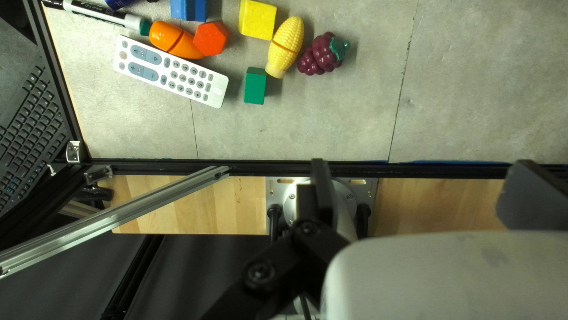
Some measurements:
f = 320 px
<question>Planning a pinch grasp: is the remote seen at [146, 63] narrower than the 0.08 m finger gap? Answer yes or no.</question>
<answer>yes</answer>
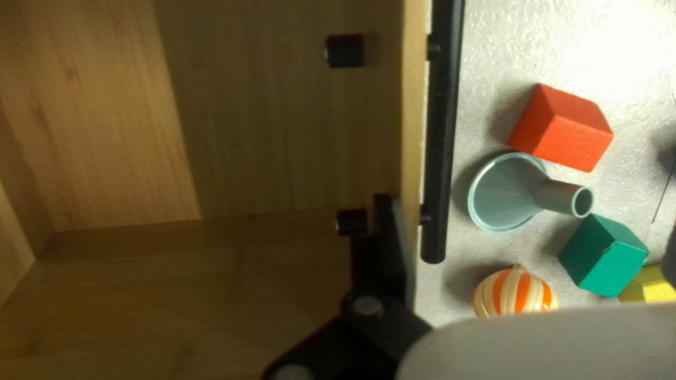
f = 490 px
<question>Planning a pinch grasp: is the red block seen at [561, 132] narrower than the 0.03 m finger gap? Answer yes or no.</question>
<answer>no</answer>
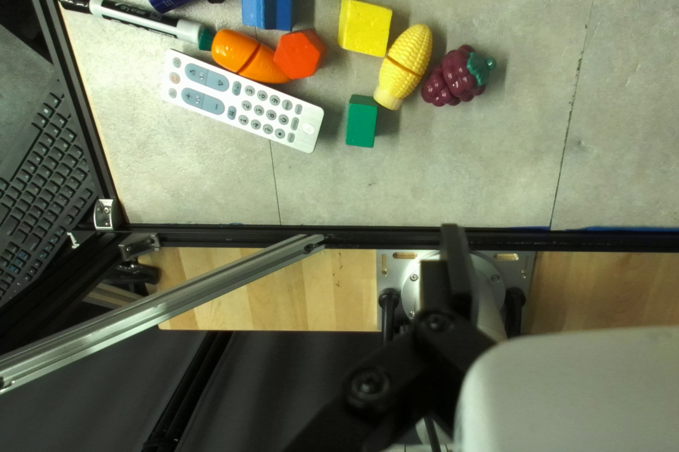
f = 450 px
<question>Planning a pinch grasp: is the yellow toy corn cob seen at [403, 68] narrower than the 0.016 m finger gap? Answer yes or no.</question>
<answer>no</answer>
